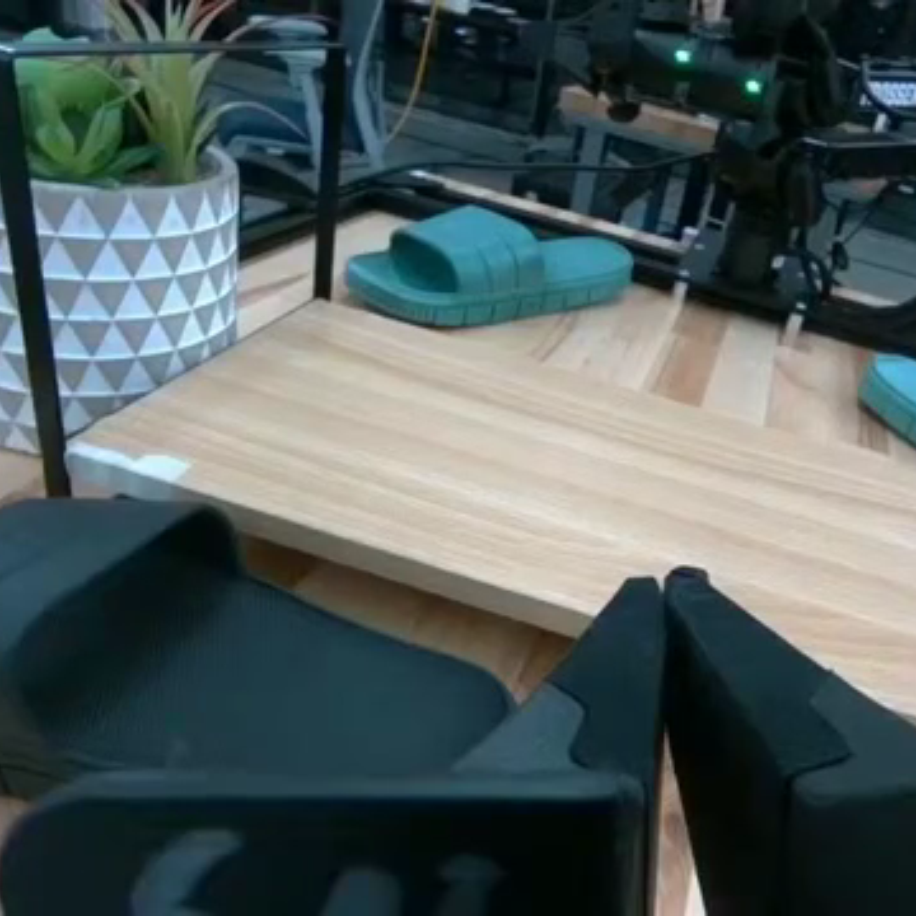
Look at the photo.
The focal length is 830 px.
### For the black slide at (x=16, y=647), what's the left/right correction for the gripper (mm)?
155 millimeters to the left

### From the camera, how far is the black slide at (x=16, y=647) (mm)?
approx. 209 millimeters

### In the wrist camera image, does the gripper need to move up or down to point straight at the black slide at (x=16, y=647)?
down

